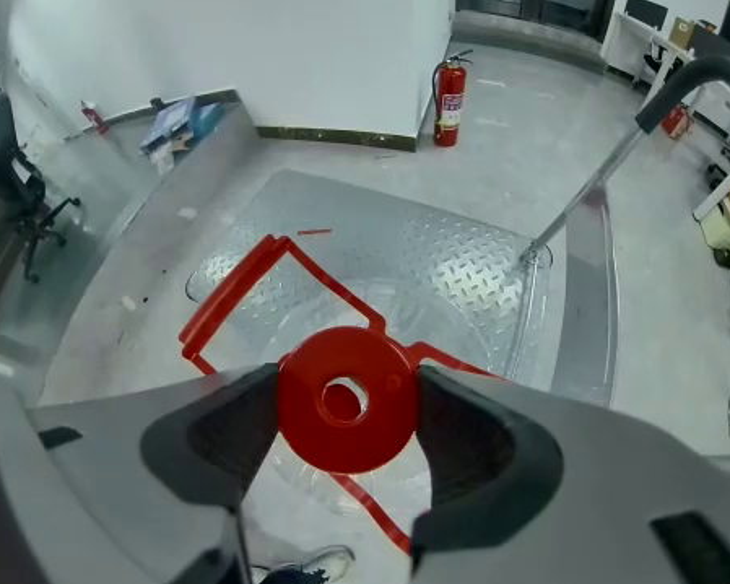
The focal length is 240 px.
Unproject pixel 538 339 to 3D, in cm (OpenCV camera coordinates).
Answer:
(45.9, 13.9, 58.9)

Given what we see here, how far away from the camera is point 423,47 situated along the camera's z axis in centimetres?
74.8

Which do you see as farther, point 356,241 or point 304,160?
point 304,160

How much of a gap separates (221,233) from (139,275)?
47.0 cm

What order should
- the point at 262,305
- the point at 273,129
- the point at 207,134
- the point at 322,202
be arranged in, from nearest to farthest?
the point at 262,305 → the point at 322,202 → the point at 207,134 → the point at 273,129

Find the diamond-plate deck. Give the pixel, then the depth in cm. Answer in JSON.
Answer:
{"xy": [472, 267], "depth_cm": 66.9}

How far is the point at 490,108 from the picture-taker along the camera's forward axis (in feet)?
3.93

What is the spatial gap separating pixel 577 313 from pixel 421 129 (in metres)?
1.24

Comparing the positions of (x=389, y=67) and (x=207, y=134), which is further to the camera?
(x=207, y=134)

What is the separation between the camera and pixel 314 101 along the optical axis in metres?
0.98

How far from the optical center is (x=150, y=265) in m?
0.97

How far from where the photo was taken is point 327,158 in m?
1.16

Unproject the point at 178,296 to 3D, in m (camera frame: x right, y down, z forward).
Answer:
(-0.845, 0.051, 0.961)

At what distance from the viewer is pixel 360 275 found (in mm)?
699

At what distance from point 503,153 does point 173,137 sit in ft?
5.64

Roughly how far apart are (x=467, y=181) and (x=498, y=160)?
0.25m

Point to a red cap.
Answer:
(342, 397)

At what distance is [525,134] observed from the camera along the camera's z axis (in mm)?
1084

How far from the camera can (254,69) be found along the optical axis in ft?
2.81
